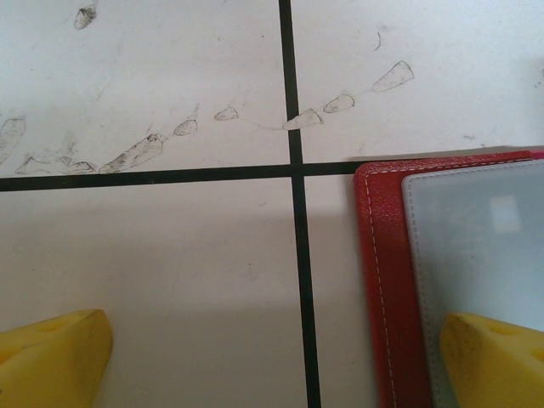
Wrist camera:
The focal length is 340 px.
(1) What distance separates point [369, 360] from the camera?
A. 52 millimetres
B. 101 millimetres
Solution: B
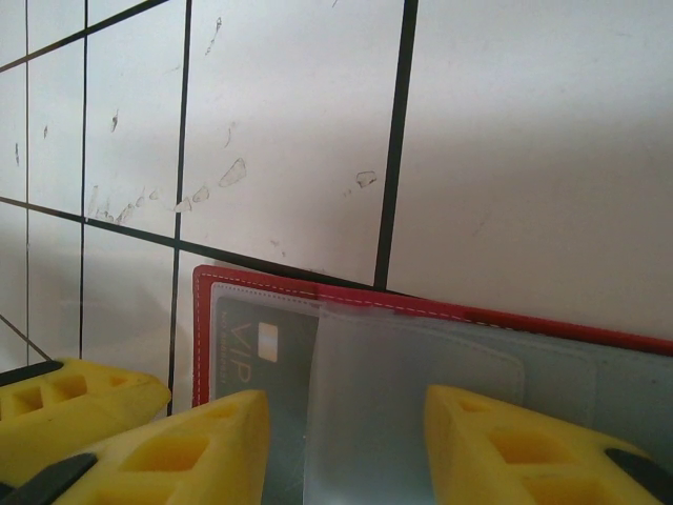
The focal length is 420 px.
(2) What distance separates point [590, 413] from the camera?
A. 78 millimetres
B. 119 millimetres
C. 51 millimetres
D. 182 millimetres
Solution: A
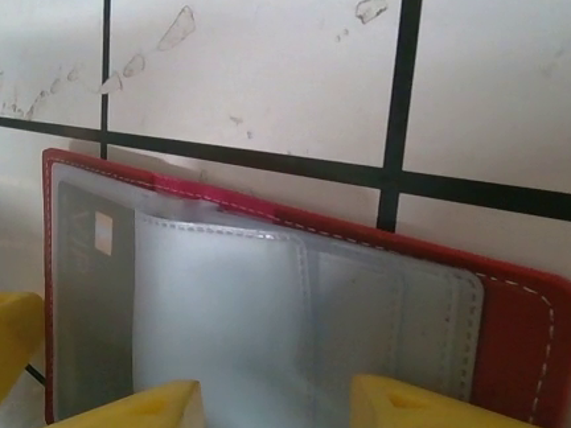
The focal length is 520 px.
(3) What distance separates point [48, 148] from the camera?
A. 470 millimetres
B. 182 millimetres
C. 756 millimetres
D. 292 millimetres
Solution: B
